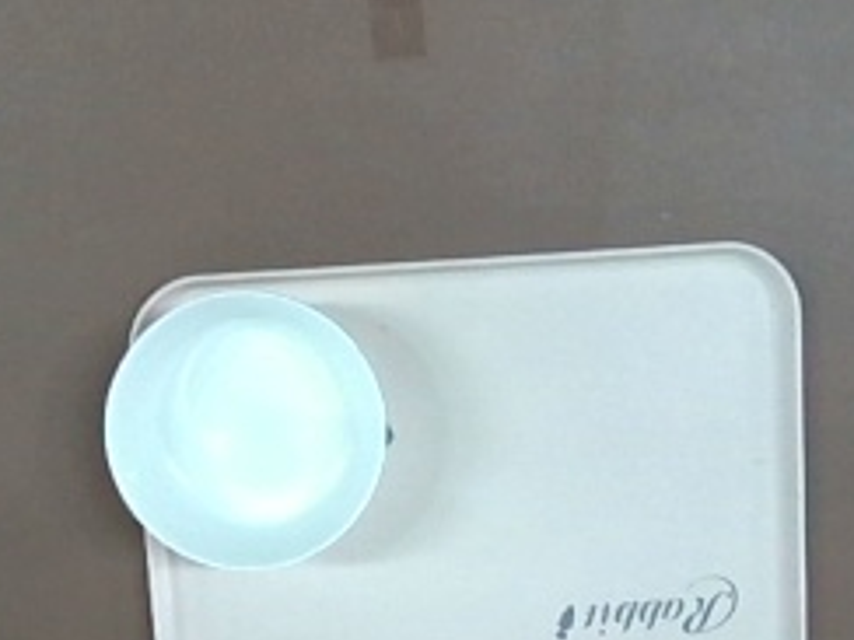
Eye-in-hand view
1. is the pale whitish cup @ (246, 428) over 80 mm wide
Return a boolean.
true
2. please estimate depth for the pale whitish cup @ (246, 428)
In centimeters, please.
61.2 cm
